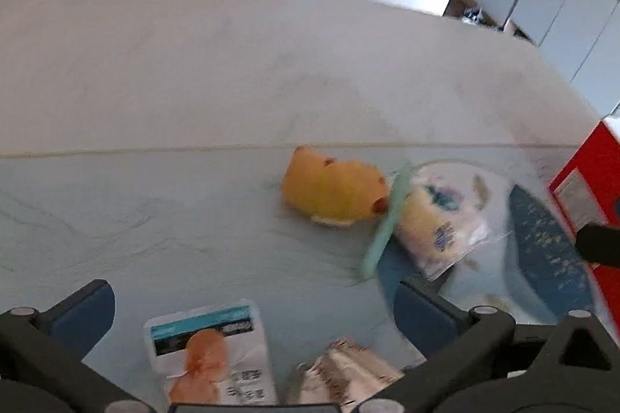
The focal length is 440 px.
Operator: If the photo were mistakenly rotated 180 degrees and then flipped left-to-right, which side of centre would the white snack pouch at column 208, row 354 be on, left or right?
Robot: left
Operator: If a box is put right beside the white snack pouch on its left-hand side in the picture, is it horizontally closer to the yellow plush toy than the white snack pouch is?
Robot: no
